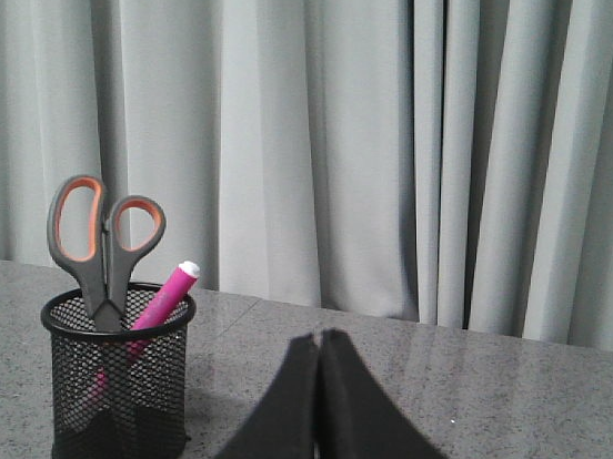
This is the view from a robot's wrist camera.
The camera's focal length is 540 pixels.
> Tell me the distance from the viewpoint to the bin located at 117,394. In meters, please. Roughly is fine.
0.32 m.
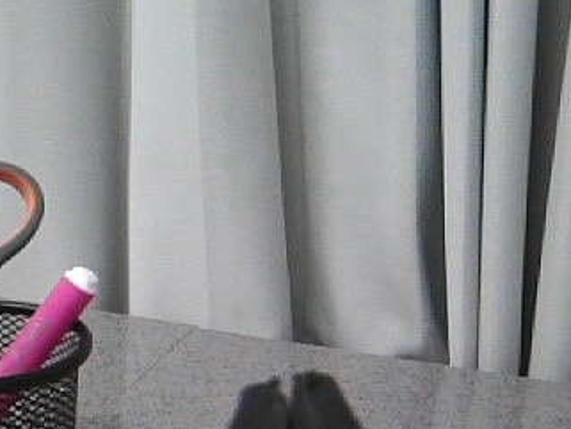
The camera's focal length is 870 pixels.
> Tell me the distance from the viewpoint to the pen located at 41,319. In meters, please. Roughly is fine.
0.36 m.
